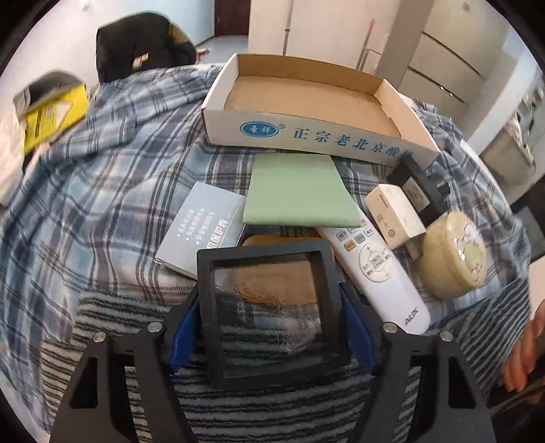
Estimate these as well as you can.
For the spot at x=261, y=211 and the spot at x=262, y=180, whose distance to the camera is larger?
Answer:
the spot at x=262, y=180
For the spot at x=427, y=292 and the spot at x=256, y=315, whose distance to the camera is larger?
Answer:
the spot at x=427, y=292
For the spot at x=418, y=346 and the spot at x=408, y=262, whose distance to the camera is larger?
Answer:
the spot at x=408, y=262
